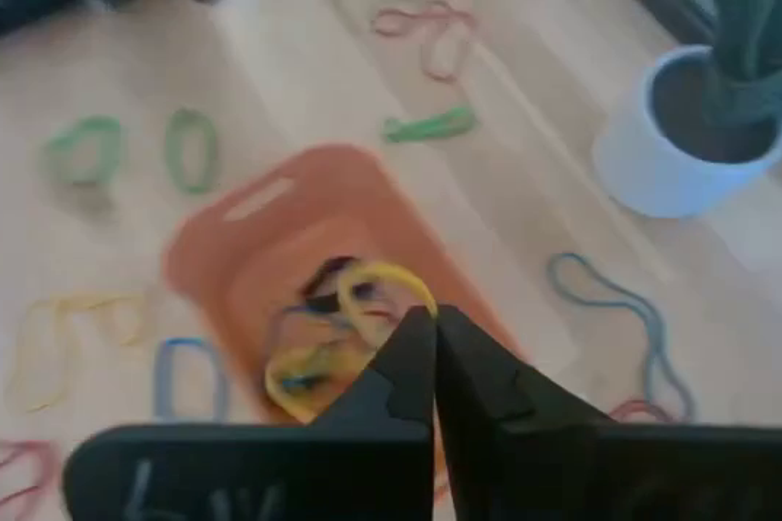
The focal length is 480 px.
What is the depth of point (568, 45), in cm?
41.0
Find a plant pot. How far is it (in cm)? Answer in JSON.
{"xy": [674, 162], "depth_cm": 29.8}
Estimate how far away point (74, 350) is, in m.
0.330
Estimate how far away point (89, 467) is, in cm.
3.4
